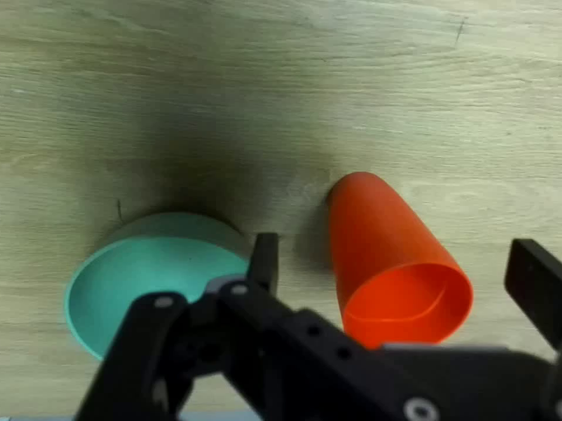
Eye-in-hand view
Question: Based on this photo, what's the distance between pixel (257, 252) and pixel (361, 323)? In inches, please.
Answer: approx. 6.5 in

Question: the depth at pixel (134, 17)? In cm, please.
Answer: approx. 27.4 cm

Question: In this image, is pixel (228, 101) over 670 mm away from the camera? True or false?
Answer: false

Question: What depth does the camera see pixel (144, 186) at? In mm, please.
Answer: approx. 339 mm

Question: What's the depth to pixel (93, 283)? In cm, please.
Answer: approx. 34.1 cm

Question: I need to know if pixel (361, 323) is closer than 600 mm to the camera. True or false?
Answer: true

